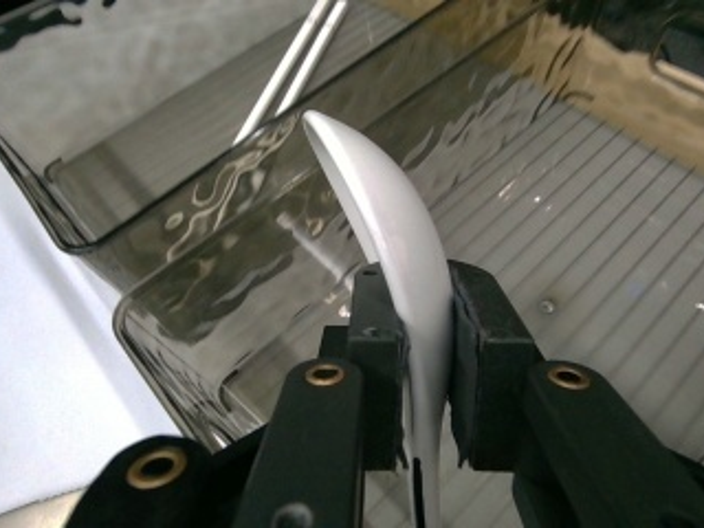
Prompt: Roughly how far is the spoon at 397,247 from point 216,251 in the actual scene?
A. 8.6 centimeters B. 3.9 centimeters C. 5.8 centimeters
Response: A

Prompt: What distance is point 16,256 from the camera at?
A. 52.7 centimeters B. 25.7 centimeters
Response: B

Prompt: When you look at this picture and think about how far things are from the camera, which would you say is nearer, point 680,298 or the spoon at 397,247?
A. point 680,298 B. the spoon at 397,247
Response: B

